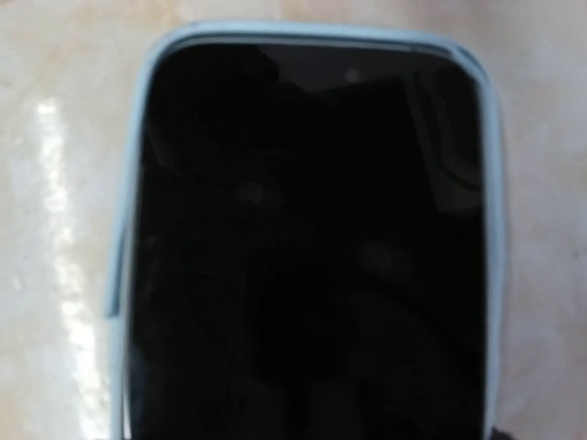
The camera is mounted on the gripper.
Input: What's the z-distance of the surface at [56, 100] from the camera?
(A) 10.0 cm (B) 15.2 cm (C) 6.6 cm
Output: A
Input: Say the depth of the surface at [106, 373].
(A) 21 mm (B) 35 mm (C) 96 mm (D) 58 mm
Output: C
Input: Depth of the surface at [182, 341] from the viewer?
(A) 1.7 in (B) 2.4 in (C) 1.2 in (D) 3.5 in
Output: D
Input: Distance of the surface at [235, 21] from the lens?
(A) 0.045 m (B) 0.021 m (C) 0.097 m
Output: C
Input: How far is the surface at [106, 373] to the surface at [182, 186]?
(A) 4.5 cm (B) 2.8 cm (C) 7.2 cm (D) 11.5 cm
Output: A
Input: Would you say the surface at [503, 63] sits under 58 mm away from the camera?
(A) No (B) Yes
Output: A
